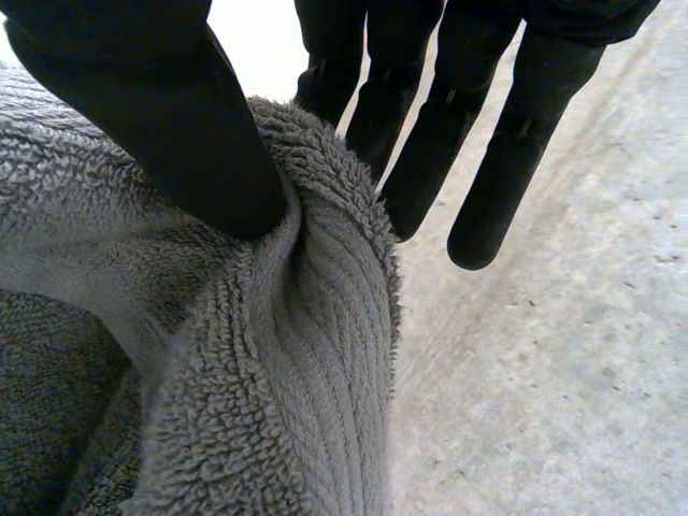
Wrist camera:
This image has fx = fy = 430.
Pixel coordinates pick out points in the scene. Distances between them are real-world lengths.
1. Tell me how far it is between the spot at pixel (560, 228) and the spot at pixel (489, 281). Use a full sentence.
The vector from the spot at pixel (560, 228) to the spot at pixel (489, 281) has a length of 128 millimetres.
2. I need to know which of the spot at pixel (581, 441) and the spot at pixel (489, 281) is farther from the camera. Use a full sentence.
Between the spot at pixel (581, 441) and the spot at pixel (489, 281), the object deeper in the scene is the spot at pixel (489, 281).
3. Camera-to-spot at pixel (560, 228) range? Use a full sentence.
The z-distance from the camera to the spot at pixel (560, 228) is 621 millimetres.
